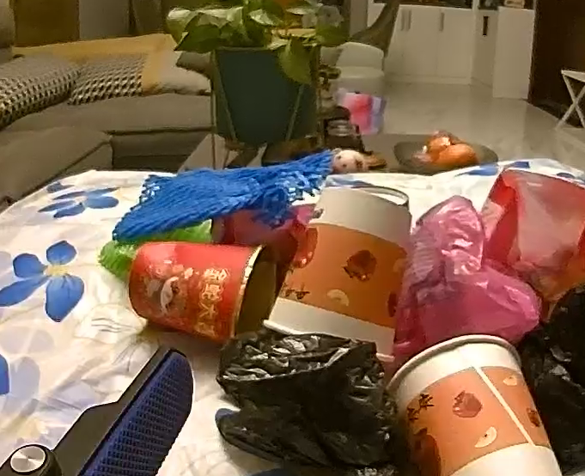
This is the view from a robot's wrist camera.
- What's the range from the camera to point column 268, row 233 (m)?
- approximately 0.335 metres
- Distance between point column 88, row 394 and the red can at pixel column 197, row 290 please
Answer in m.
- approximately 0.094 metres
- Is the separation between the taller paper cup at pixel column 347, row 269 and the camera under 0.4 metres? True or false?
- true
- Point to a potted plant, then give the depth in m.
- column 261, row 63, 0.762 metres
